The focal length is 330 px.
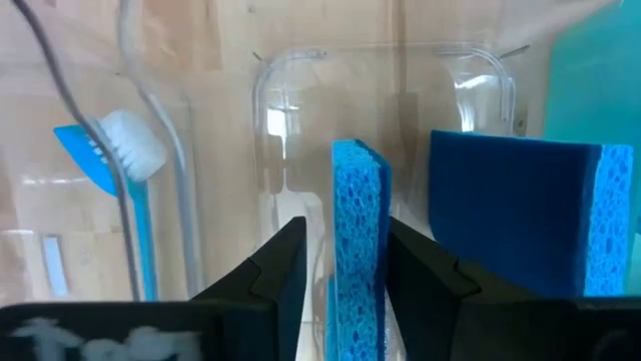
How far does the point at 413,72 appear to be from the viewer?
181mm

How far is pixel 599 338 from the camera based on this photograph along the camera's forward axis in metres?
0.036

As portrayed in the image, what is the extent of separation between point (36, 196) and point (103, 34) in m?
0.106

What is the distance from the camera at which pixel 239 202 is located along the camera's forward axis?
19.6 cm

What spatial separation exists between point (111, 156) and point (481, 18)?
8.06 inches

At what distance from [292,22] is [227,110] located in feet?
0.198

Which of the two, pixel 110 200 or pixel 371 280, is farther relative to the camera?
pixel 110 200

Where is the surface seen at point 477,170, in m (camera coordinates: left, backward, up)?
(-0.066, -0.136, 0.003)

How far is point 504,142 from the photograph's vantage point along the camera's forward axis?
11.7cm

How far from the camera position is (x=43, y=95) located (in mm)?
184

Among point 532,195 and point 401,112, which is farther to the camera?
point 401,112

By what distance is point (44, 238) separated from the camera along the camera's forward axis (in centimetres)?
20.0

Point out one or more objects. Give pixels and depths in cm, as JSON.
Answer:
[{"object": "bright blue sponge", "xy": [358, 241], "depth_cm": 8.8}]

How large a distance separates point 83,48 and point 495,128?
23.8 centimetres

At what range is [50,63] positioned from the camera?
0.181 metres

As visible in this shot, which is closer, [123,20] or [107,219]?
[123,20]

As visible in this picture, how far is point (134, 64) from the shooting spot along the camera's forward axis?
0.181 meters

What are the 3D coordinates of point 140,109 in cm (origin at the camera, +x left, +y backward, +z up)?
(10.3, -18.6, 3.9)
